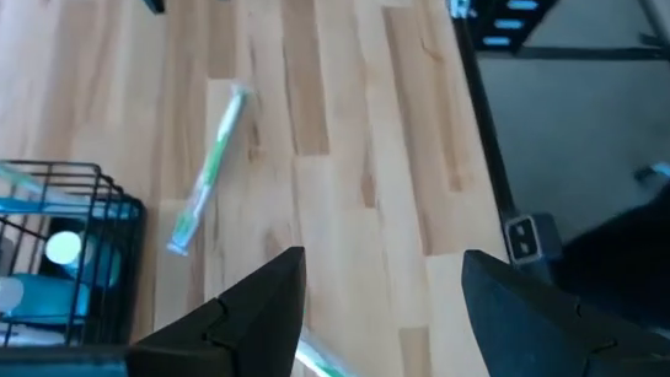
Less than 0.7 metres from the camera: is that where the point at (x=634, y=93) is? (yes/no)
No.
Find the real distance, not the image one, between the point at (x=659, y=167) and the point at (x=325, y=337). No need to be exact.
1.7 metres.
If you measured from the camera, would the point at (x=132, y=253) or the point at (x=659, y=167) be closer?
The point at (x=132, y=253).
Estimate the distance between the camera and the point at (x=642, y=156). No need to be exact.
1.6 metres.
